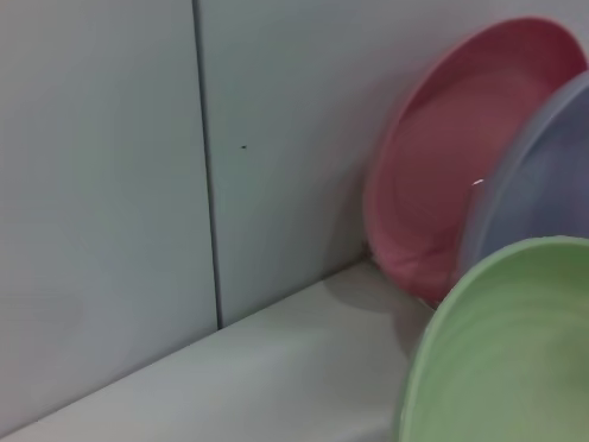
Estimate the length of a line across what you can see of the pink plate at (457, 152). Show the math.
True span: about 17.9 cm
Edges: (381, 269), (536, 18)
Apparent span = sqrt((536 - 381)^2 + (269 - 18)^2) = 295 px
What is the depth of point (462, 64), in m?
0.452
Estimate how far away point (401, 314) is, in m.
0.499
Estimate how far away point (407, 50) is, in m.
0.482
